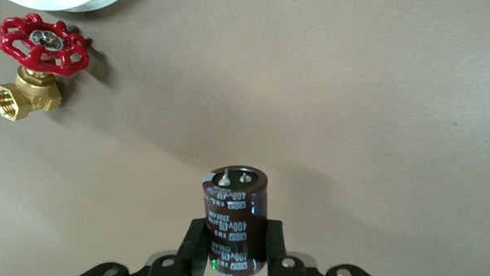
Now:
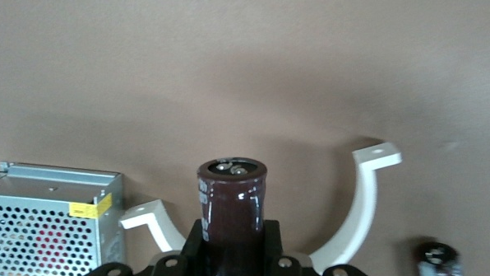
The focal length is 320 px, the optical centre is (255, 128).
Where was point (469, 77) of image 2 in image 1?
out of view
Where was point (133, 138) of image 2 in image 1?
out of view
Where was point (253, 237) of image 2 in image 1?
moved
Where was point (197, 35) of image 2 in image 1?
out of view
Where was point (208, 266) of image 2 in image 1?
on the gripper
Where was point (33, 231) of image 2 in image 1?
out of view
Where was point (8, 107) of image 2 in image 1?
out of view
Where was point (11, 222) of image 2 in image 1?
out of view
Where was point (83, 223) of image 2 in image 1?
out of view
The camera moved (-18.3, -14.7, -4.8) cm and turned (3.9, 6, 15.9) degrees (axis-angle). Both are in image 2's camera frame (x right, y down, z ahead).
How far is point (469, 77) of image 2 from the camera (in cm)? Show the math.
In image 1: out of view, so can't triangulate
Depth by eye ≈ 21.1 cm
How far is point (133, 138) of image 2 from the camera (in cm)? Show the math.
In image 1: out of view, so can't triangulate
Depth by eye ≈ 23.4 cm
